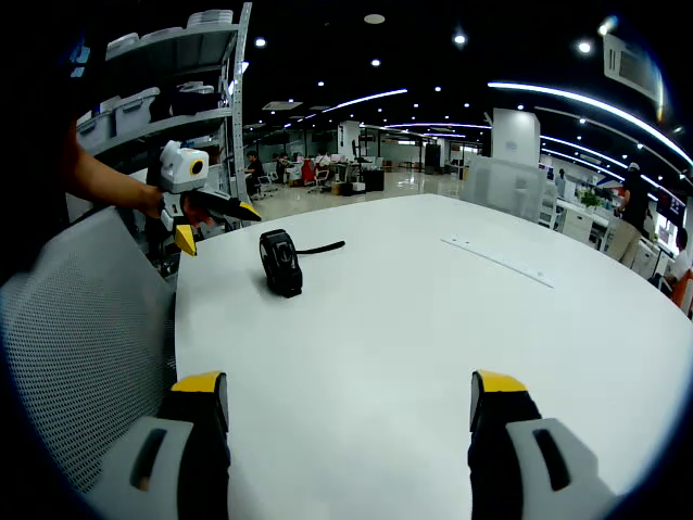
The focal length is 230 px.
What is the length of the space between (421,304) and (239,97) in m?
1.169

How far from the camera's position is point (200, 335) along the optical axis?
0.250 metres

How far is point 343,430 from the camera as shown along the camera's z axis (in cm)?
15.3

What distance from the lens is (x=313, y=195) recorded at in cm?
462.2

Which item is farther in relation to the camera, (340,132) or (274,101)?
(340,132)

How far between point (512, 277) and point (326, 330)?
0.360 meters

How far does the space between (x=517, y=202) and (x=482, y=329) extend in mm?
936

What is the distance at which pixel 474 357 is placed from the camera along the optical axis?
0.698 ft

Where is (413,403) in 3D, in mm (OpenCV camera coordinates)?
(61, 131, 174)

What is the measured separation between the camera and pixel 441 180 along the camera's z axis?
4963 mm

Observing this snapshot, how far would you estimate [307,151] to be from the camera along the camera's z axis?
18.617 ft

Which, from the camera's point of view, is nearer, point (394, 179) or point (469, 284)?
point (469, 284)

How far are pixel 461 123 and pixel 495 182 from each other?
19.189 feet

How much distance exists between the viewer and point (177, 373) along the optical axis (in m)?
0.188

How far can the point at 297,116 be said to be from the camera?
5.320 meters

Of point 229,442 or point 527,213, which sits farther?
point 527,213

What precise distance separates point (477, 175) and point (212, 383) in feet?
4.312

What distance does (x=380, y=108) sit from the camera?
5307 millimetres

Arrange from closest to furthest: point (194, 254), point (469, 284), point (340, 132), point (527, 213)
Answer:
point (194, 254) → point (469, 284) → point (527, 213) → point (340, 132)

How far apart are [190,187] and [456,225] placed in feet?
2.232

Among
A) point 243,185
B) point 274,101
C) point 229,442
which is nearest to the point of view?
point 229,442

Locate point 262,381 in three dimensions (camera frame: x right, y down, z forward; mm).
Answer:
(-86, 122, 197)

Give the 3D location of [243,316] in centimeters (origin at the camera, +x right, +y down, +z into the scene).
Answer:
(-14.3, 7.8, 29.0)
